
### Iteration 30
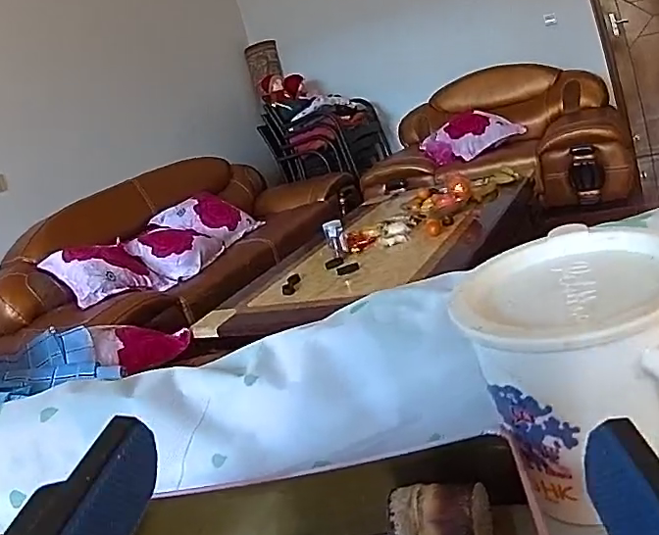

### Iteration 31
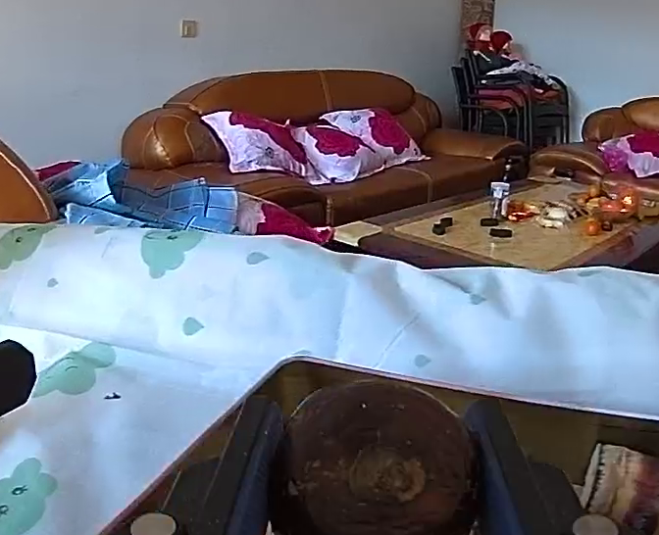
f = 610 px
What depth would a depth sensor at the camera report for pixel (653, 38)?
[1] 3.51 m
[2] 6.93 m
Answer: [1] 3.51 m
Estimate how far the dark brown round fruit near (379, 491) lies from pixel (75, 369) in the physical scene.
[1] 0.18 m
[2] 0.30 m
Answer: [2] 0.30 m
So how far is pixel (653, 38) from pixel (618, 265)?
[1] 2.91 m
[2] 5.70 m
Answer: [1] 2.91 m
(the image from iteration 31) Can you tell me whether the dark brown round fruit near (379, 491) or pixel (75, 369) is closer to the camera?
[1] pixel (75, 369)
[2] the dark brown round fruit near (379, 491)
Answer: [2] the dark brown round fruit near (379, 491)
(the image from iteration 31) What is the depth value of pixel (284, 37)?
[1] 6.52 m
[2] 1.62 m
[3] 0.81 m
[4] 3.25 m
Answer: [4] 3.25 m
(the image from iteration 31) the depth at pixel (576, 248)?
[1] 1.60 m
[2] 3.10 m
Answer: [1] 1.60 m
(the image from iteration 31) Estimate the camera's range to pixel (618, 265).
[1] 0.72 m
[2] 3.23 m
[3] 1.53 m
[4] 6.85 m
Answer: [3] 1.53 m
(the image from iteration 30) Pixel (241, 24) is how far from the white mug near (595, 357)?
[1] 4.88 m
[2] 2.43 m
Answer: [1] 4.88 m
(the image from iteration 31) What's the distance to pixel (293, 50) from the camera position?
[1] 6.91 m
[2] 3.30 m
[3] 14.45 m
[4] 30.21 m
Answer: [2] 3.30 m
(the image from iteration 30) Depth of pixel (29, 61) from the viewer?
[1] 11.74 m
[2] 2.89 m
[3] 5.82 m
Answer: [2] 2.89 m
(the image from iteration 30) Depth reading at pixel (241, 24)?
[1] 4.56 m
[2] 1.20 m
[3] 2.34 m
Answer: [1] 4.56 m
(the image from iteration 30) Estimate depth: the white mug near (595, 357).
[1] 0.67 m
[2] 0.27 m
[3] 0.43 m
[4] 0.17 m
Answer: [4] 0.17 m
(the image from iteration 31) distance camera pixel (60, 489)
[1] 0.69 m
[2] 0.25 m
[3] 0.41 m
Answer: [2] 0.25 m
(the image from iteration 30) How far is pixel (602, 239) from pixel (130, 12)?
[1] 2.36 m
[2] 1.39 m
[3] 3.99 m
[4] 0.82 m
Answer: [3] 3.99 m
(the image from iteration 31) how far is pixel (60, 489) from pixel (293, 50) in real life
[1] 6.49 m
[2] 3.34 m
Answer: [2] 3.34 m
